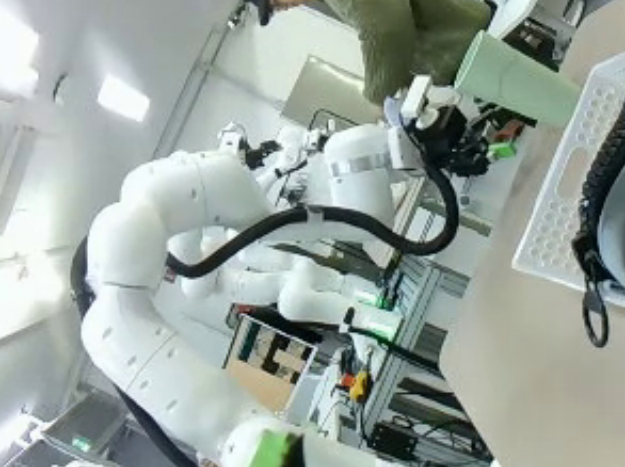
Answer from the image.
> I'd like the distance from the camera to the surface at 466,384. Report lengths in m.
approximately 0.955 meters
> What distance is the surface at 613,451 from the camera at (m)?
approximately 0.511 meters
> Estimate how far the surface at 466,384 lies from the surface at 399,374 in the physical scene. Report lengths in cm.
approximately 129.2 centimeters
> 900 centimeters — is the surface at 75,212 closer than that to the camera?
yep
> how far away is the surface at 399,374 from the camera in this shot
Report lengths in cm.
approximately 222.7 centimeters
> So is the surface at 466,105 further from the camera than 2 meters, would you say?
nope
